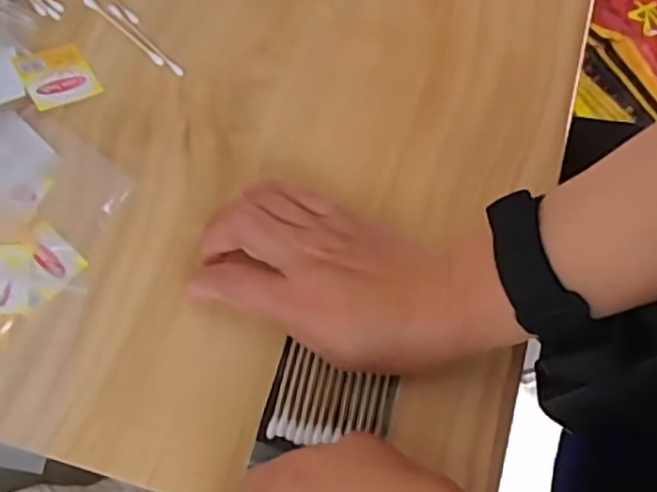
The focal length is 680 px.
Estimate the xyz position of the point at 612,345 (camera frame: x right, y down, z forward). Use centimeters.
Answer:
(11.7, 4.1, 28.3)

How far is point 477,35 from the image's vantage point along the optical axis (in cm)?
43.3

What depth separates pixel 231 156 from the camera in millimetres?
390

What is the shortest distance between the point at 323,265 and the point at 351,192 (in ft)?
0.22

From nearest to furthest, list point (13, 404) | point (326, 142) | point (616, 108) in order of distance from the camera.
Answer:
point (13, 404) → point (326, 142) → point (616, 108)

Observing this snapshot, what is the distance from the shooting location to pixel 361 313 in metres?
0.31

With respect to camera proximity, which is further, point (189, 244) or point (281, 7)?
point (281, 7)

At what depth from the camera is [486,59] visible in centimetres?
42.6

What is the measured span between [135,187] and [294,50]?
0.13m

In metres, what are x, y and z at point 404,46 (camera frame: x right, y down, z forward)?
(0.047, -0.123, 0.423)

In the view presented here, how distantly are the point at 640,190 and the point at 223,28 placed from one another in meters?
0.28

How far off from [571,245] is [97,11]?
0.33m

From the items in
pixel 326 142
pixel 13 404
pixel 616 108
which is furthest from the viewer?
pixel 616 108

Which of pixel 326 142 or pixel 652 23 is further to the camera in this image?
pixel 652 23

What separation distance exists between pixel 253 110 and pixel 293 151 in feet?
0.12

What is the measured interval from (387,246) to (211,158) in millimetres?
122

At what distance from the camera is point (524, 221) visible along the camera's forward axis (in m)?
0.29

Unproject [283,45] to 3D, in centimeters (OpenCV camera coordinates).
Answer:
(-2.7, -12.2, 41.7)

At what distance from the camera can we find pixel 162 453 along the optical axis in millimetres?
336

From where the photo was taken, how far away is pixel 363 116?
0.40 meters

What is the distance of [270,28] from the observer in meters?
0.42

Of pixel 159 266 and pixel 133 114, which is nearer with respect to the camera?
pixel 159 266

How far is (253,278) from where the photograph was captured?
1.061 feet
